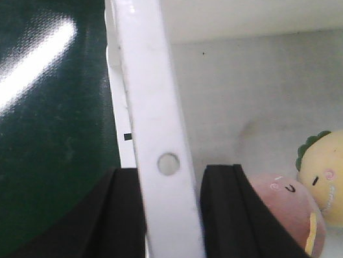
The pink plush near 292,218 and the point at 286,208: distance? Somewhere around 0.9 centimeters.
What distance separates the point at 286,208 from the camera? Somewhere near 24.3 centimeters.
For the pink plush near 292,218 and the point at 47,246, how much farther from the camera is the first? 16.5 centimeters, approximately.
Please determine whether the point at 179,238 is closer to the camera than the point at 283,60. yes
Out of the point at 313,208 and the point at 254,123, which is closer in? The point at 313,208 is the nearer one.
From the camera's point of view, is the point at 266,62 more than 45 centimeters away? no
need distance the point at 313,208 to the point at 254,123 I get 10.2 centimeters.
